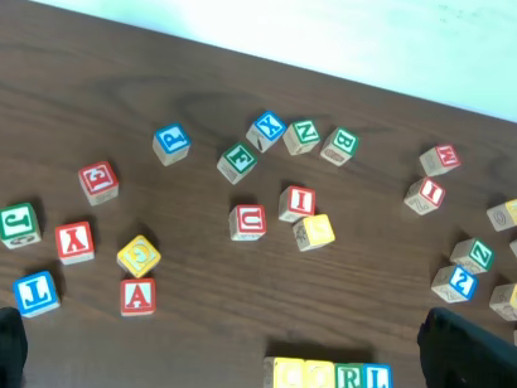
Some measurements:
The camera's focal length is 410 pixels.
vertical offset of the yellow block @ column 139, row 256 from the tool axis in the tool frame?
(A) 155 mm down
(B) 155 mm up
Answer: (A)
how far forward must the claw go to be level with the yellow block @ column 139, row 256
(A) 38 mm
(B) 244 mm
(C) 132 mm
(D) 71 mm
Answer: (B)
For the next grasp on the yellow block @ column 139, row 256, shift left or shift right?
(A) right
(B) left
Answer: (B)
